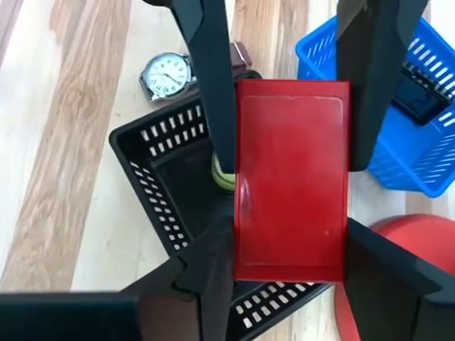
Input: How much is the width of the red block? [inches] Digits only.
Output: 1.3
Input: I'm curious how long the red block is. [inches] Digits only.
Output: 2.4
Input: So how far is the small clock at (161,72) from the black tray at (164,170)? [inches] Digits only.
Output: 3.3
